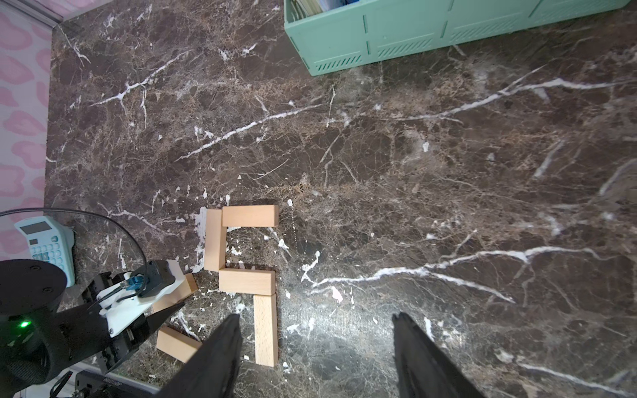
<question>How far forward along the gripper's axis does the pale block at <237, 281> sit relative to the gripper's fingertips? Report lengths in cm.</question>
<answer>The pale block at <237, 281> lies ahead of the gripper tips, along the gripper axis, by 18.2 centimeters.</answer>
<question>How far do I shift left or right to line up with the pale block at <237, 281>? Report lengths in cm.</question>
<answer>Lining my fingers up with the pale block at <237, 281> takes a sideways move of 11.8 centimeters to the left.</answer>
